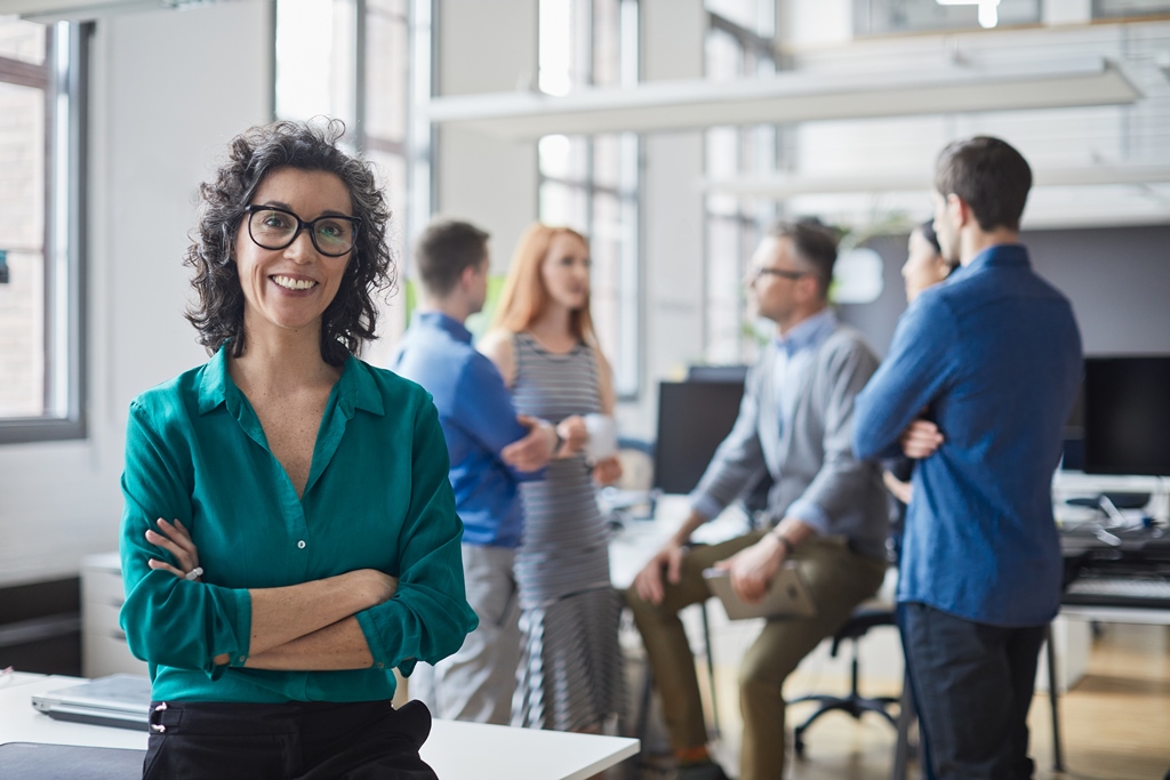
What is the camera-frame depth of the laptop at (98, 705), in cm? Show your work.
Edge pixels: (32, 697), (148, 712)
Real size parallel to the image plane: about 20.2 cm
Size in the image = sqrt((148 - 32)^2 + (712 - 697)^2) = 117 px
Focal length: about 1200 px
Depth = focal length * real size / size in the image = 1200 * 20.2 / 117 = 207.2 cm
